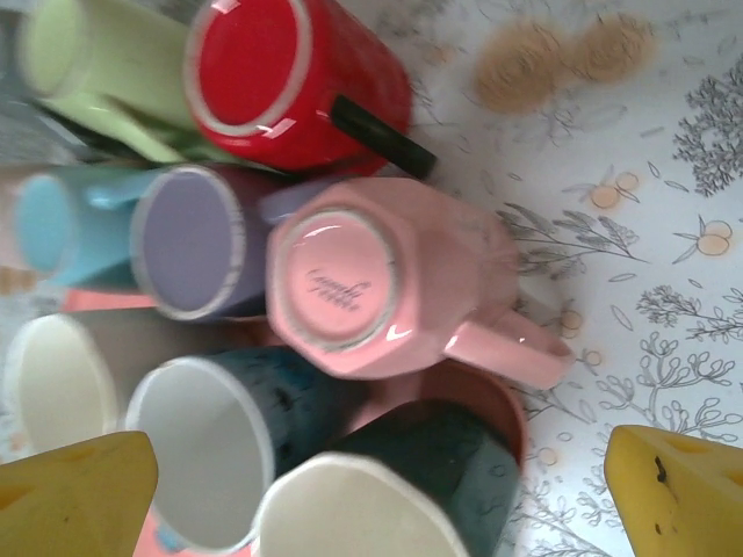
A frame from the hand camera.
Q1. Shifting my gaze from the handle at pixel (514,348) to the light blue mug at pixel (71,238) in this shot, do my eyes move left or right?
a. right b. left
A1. b.

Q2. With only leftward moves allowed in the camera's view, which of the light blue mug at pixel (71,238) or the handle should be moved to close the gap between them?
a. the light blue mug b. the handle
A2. b.

